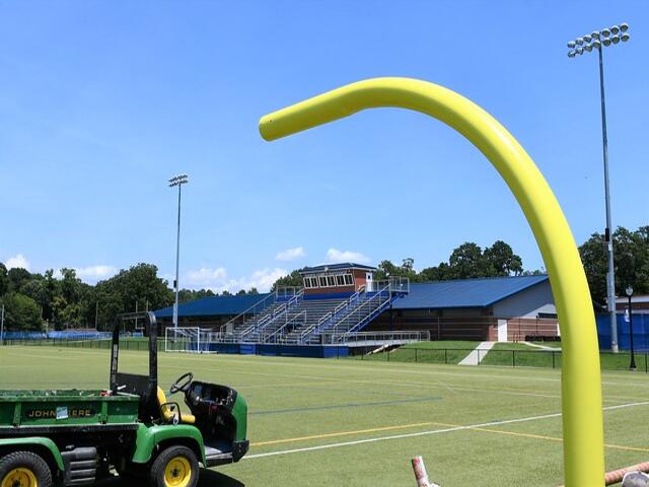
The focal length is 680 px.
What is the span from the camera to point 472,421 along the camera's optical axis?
1407 centimetres

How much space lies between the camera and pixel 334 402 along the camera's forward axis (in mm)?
17766

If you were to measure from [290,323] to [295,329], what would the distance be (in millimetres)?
780

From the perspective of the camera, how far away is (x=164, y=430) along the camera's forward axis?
7328mm

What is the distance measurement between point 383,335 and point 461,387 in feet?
116

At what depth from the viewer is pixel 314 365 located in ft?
124

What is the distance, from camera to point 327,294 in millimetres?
69000

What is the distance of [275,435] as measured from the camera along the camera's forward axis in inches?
471

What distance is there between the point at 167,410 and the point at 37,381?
17.9 metres

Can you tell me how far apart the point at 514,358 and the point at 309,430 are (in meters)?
31.1

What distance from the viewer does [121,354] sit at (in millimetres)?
51000

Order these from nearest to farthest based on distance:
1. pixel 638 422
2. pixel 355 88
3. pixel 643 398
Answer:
pixel 355 88, pixel 638 422, pixel 643 398

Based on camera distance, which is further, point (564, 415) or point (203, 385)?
point (203, 385)

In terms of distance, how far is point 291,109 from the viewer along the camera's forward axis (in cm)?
407

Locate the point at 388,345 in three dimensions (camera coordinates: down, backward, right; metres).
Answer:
(8.42, -56.31, 5.32)

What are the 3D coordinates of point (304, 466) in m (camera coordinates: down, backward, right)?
(3.04, -9.30, -0.27)

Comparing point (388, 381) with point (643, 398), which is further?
point (388, 381)

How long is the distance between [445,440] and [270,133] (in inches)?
344

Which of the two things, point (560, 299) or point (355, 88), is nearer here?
point (560, 299)

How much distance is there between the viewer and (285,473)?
8859 millimetres

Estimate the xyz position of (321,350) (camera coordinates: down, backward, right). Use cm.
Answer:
(816, -5197, -19)

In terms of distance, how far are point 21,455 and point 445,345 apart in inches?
1968

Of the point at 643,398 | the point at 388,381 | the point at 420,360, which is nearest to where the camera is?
the point at 643,398
